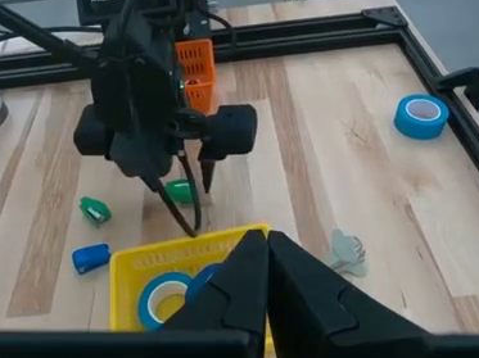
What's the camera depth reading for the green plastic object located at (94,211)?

48.2 cm

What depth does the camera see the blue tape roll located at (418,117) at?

52.1 cm

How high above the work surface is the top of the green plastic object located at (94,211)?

1.9 cm

